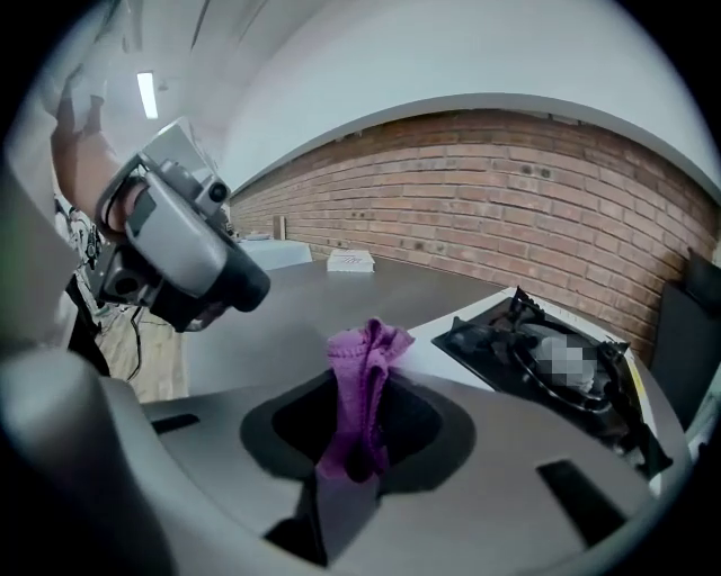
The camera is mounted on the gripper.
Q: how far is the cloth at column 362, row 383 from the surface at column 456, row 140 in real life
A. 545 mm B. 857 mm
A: B. 857 mm
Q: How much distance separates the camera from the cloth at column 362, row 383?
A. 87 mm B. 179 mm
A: A. 87 mm
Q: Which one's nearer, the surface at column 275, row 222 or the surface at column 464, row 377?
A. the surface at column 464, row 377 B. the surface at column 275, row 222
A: A. the surface at column 464, row 377
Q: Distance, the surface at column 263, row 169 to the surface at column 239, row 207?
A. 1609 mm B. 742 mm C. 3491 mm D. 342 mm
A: A. 1609 mm
